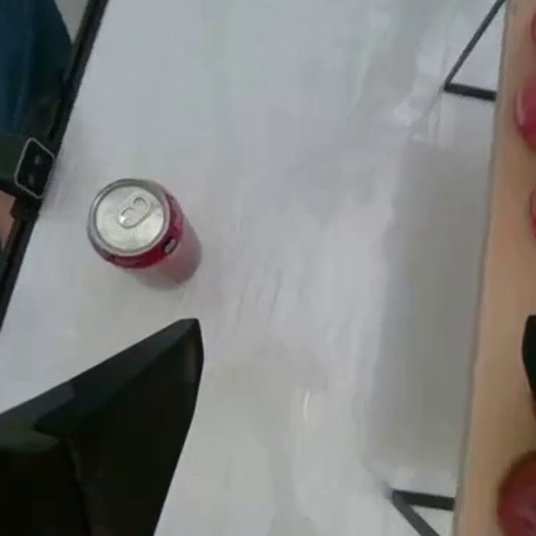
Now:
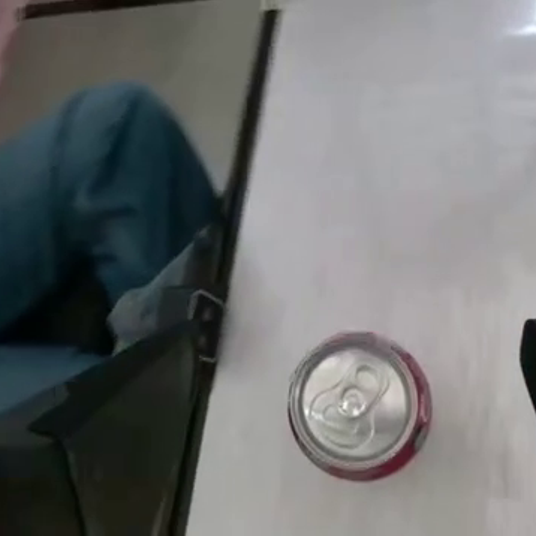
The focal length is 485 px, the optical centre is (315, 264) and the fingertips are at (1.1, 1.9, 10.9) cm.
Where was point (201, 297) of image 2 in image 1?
[32, 143]
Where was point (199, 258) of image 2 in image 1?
[36, 114]
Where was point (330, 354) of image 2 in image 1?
[120, 186]
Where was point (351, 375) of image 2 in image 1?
[131, 201]
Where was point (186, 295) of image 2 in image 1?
[20, 143]
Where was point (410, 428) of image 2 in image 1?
[161, 237]
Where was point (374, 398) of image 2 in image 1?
[142, 217]
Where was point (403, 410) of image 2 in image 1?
[159, 226]
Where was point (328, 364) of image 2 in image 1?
[118, 192]
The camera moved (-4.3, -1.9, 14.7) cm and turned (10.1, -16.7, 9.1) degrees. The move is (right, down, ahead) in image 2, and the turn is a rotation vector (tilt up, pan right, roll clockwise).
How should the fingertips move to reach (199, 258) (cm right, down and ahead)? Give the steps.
Match in image 1: (36, 114)
Lens distortion: small, but there's too little parallax to triangulate reliably
Depth by eye ≈ 35.6 cm
Right of the camera = (x − centre x) × depth ÷ focal length = (199 − 315) × 35.6 ÷ 485 = -8.5 cm
Down from the camera = (y − centre y) × depth ÷ focal length = (258 − 264) × 35.6 ÷ 485 = -0.4 cm
From the fingertips = (right, down, depth) − fingertips = (-8.5, -0.4, 35.6) − (1.1, 1.9, 10.9) = (-9.6, -2.3, 24.7) cm
Between the fingers? no
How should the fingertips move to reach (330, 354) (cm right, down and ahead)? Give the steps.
Match in image 1: (120, 186)
Lens distortion: small
With the camera's turn undone = (120, 186) rotated by (-10.1, 16.7, -9.1) degrees = (269, 293)
Parallax in x = 269 − 330 = -61 px
Pixels from centre = 269 − 315 = -46 px
Depth = (focal length × move right − pixels from centre × move ahead) ÷ parallax = (485 × (-4.3) − (-46) × 14.7) ÷ (-61) = (-2085.5 − (-676.2)) ÷ (-61) = -1409.3 ÷ (-61) = 23.1 cm
Right of the camera = (x − centre x) × depth ÷ focal length = (330 − 315) × 23.1 ÷ 485 = 0.7 cm
Down from the camera = (y − centre y) × depth ÷ focal length = (354 − 264) × 23.1 ÷ 485 = 4.3 cm
From the fingertips = (right, down, depth) − fingertips = (0.7, 4.3, 23.1) − (1.1, 1.9, 10.9) = (-0.4, 2.4, 12.2) cm
Between the fingers? no
